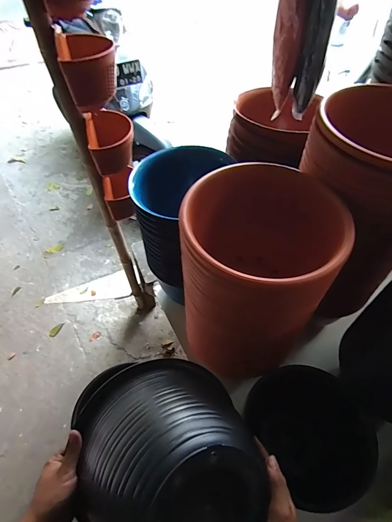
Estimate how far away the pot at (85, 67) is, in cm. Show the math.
Endpoints: (84, 34), (84, 113)
Real span ~ 19.9 cm
Span in pixels = 113 - 34 = 79 px
Focal length ~ 300 px
Distance from the camera = focal length * real span / span in pixels = 300 * 19.9 / 79 = 75.6 cm
